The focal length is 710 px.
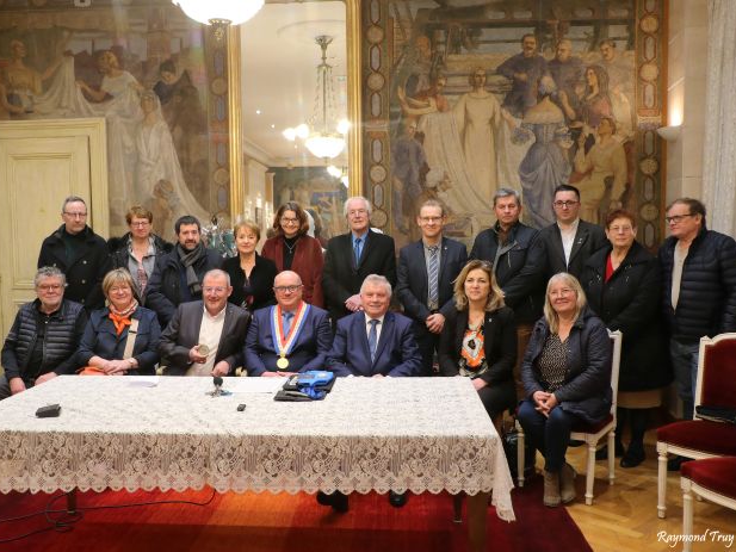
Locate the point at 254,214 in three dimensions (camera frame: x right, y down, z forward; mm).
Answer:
(-1096, -600, 6907)

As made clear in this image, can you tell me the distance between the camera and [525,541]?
3.71 meters

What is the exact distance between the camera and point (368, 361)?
443 centimetres

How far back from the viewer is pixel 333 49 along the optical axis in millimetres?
6771

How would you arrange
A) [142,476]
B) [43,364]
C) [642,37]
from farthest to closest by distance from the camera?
[642,37], [43,364], [142,476]

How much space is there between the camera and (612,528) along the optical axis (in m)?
3.88

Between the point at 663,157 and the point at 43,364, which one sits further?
the point at 663,157

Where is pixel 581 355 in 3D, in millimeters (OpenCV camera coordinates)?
(1284, 480, 4284)

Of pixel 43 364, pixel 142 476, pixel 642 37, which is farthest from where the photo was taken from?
pixel 642 37

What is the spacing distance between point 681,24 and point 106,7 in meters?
5.35

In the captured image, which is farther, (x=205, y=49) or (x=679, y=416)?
(x=205, y=49)

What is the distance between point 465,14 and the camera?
660 centimetres

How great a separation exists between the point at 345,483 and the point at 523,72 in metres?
4.82

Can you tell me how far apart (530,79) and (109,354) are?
14.4 ft

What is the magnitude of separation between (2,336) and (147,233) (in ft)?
9.67

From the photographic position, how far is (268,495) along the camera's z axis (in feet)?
14.3

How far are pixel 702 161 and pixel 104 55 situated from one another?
5636mm

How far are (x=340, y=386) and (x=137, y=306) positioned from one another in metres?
1.89

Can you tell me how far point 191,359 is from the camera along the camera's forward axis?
4.58 meters

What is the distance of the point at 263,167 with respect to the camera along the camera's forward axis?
22.5 ft

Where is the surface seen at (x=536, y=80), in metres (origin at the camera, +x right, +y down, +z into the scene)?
(1.55, -1.81, 6.58)

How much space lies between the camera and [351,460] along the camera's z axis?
2.91m

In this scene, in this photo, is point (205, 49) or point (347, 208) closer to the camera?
point (347, 208)
